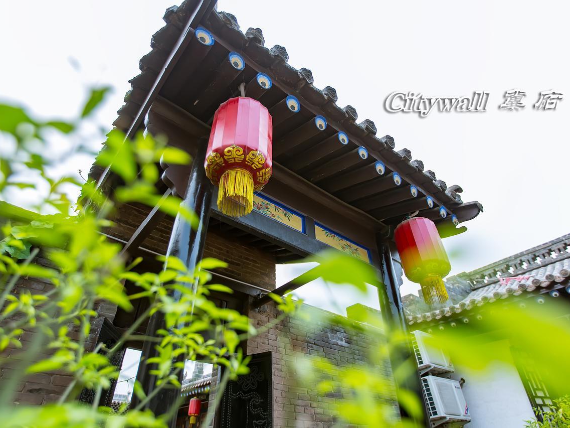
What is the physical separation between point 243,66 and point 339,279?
2.04 m

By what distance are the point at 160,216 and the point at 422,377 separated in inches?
220

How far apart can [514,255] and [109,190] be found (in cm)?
880

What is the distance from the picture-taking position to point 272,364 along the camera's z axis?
3.91m

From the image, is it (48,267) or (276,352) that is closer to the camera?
(48,267)

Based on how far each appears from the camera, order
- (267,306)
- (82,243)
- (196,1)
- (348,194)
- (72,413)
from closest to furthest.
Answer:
1. (72,413)
2. (82,243)
3. (196,1)
4. (348,194)
5. (267,306)

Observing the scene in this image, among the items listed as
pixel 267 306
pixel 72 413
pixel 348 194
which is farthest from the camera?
pixel 267 306

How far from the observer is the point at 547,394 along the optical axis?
482 cm

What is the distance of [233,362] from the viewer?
0.76 metres

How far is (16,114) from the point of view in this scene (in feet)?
1.08

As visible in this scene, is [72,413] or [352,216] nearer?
[72,413]

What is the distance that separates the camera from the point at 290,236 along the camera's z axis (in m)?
2.84

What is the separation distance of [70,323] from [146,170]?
8.45 ft

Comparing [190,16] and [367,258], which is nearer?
[190,16]

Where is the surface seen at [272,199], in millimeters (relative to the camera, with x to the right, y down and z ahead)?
(-106, -123, 2940)

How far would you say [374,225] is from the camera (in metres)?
3.80

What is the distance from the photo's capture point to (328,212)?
3.44m

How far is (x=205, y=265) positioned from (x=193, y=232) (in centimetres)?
136

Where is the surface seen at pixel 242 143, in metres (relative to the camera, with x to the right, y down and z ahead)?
(-0.26, -0.43, 2.04)

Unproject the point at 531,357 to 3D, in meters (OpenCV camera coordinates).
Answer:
(0.36, 0.21, 0.51)

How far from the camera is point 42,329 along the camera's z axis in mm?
510

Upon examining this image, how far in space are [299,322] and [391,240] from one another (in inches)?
68.1

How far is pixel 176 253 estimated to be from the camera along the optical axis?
1.89 metres
